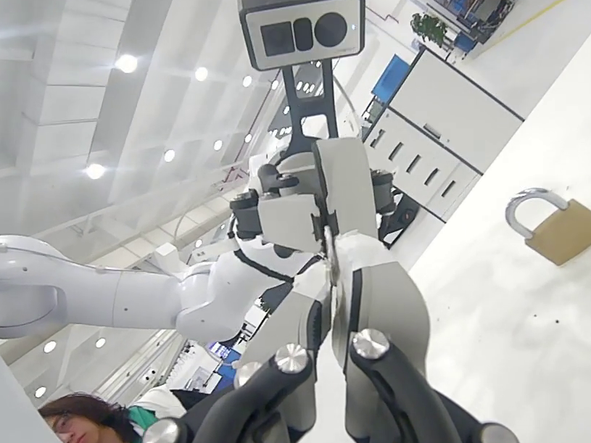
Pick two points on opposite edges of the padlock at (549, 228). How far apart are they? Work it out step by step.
Real span ≈ 4.3 cm
Opposite edges: (535, 251), (569, 199)
Span in the image = √((569 − 535)² + (251 − 199)²) = 62 px
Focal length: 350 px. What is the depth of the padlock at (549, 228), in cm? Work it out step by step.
Distance from the camera = focal length × real span ÷ span in the image = 350 × 4.3 ÷ 62 = 24.3 cm
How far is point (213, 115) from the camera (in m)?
5.84
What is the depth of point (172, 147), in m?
5.40
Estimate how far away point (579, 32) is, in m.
2.73
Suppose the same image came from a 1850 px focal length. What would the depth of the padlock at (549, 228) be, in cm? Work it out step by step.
Distance from the camera = focal length × real span ÷ span in the image = 1850 × 4.3 ÷ 62 = 128.3 cm
